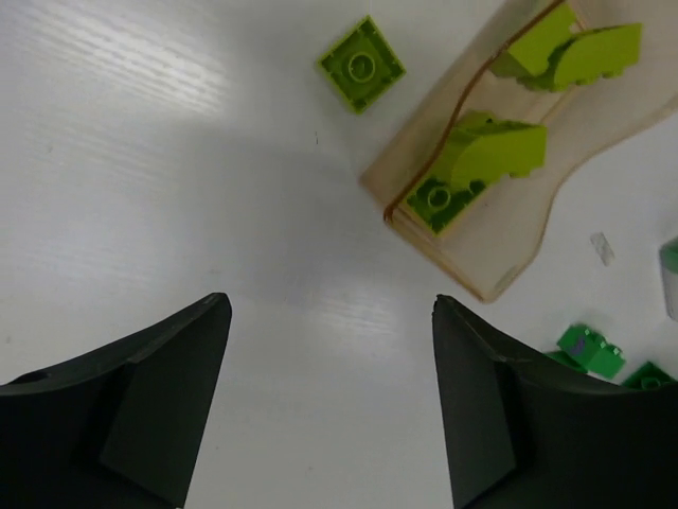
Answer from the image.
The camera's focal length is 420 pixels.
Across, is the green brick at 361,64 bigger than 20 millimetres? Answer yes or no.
yes
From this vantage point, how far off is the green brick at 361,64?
7.8 inches
